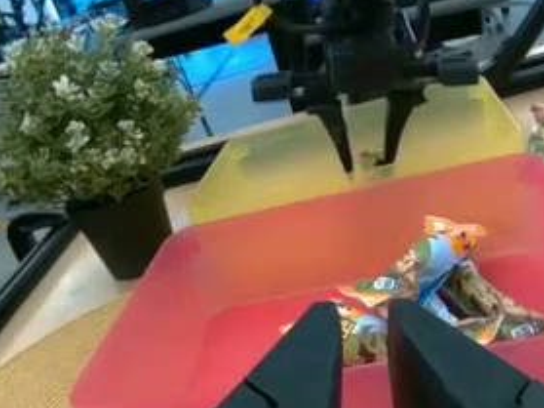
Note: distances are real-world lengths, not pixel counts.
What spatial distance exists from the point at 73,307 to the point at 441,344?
0.531 meters

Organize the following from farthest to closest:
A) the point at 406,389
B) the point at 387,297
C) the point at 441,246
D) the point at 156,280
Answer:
the point at 156,280 > the point at 441,246 > the point at 387,297 > the point at 406,389

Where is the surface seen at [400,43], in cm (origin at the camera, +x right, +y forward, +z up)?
(9.4, 45.8, 11.7)

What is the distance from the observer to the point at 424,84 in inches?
19.49

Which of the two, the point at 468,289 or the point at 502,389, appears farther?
the point at 468,289

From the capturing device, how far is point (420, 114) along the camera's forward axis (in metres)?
0.590

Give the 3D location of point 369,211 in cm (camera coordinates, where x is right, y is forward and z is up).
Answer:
(6.7, 43.0, -0.5)

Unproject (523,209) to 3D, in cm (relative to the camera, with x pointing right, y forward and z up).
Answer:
(16.6, 40.8, -0.4)

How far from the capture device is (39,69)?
50.4 centimetres

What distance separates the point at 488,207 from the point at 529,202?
27 mm

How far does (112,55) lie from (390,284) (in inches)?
12.52

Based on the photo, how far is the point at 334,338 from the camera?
88 mm

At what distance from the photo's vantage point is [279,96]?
0.509 metres

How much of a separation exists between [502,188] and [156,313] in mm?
238

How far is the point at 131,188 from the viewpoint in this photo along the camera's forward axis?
53.1 centimetres

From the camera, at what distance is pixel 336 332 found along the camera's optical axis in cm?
9.0

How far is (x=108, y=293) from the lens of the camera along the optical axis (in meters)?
0.573

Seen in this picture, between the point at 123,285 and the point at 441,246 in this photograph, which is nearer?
the point at 441,246

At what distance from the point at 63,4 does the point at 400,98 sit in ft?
14.402

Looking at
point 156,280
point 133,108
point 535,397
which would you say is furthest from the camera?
point 133,108

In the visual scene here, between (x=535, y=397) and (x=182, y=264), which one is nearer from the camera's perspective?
(x=535, y=397)

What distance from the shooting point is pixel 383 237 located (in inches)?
17.20

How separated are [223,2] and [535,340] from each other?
1160mm
